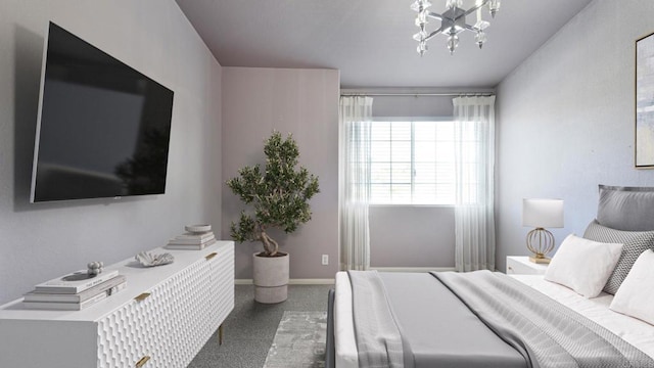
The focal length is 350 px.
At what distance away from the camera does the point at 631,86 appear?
8.15ft

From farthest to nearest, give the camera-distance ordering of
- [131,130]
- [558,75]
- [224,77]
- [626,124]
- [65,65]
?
[224,77]
[558,75]
[626,124]
[131,130]
[65,65]

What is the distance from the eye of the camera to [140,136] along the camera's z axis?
2.11 metres

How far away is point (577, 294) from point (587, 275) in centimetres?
13

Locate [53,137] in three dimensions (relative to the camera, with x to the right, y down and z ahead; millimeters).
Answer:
(-1133, -193, 1432)

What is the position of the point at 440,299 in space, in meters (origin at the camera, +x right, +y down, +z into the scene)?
(0.68, 0.69, 2.07)

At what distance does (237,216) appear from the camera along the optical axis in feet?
14.0

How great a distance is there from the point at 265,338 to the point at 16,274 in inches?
70.7

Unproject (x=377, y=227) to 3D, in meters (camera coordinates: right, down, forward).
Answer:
(0.72, 0.62, 4.93)

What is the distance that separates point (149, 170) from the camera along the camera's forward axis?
88.7 inches

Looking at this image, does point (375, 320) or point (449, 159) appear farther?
point (449, 159)

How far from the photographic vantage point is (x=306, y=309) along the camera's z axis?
3.43m

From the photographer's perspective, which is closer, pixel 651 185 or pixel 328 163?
pixel 651 185

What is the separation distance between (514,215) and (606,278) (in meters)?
2.35

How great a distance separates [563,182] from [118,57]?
3808 mm

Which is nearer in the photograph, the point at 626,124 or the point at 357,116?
the point at 626,124

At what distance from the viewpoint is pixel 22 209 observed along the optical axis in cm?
142

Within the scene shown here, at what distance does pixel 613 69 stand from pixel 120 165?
352cm

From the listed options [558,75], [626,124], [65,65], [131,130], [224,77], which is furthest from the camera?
[224,77]

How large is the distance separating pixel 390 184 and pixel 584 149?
239cm

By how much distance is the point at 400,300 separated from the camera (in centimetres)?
205

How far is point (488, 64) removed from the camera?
13.5 ft

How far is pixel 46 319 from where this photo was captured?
47.2 inches
